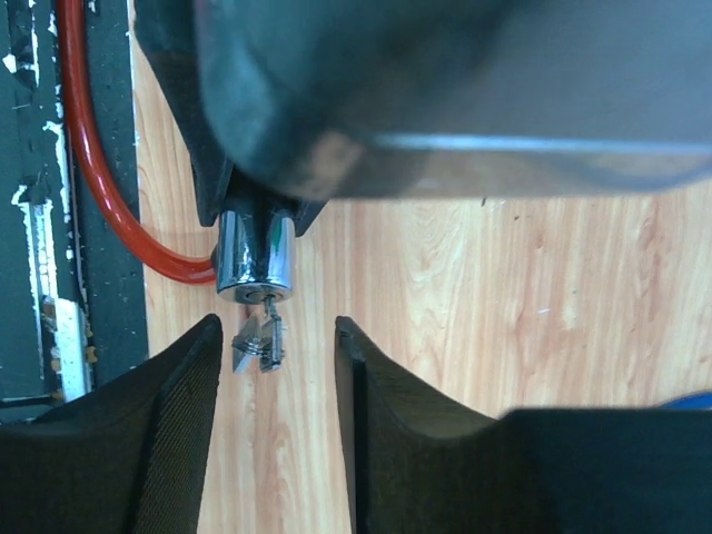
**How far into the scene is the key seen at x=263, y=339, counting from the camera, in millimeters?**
149 millimetres

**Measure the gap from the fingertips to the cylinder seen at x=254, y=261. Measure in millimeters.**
22 millimetres

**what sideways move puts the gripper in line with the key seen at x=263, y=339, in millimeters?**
5 millimetres left

